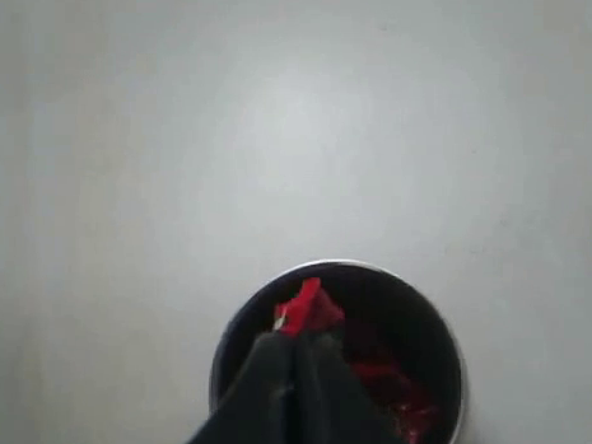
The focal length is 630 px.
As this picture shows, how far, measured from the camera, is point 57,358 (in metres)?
0.270

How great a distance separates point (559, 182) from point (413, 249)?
0.068 meters

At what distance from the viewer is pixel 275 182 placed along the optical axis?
292 millimetres

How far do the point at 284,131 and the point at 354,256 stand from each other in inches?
3.04

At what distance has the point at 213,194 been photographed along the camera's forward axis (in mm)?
295

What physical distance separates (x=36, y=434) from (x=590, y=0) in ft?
1.048

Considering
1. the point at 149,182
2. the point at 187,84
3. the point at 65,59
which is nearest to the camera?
the point at 149,182

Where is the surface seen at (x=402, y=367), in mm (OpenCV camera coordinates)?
(34, 46, 201)

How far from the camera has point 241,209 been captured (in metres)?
0.289

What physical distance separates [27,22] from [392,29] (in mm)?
223

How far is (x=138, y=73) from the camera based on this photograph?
344 millimetres

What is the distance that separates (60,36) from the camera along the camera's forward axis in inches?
14.64

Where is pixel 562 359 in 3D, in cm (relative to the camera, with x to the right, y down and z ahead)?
(9.7, 5.0, 23.0)

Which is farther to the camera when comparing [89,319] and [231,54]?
[231,54]

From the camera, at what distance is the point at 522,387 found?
0.228 m

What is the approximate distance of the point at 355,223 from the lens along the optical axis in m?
0.273

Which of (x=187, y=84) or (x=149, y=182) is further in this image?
(x=187, y=84)

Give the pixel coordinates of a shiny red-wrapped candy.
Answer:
(307, 308)
